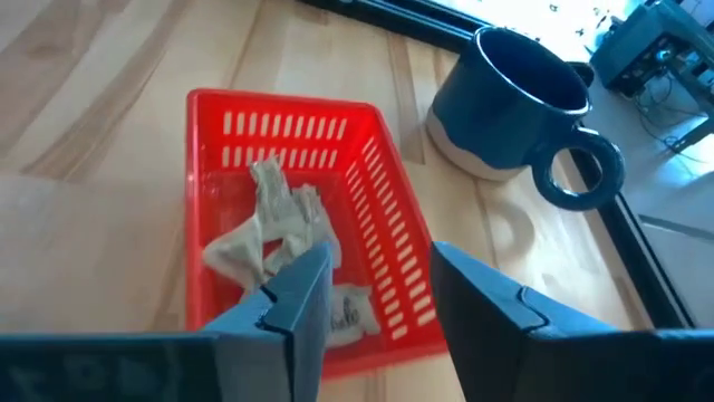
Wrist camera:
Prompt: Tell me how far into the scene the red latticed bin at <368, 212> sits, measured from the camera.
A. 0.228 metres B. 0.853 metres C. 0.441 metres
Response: A

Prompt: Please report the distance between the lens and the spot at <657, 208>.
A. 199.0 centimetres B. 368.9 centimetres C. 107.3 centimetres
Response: A

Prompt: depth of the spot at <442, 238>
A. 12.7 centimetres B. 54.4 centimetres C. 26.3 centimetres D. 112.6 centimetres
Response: C

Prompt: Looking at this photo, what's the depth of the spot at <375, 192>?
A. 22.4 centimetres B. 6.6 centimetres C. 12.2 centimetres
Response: A

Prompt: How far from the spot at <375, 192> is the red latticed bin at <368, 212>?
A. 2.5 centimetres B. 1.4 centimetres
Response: B

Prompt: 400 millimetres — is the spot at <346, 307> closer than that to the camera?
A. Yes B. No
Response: A

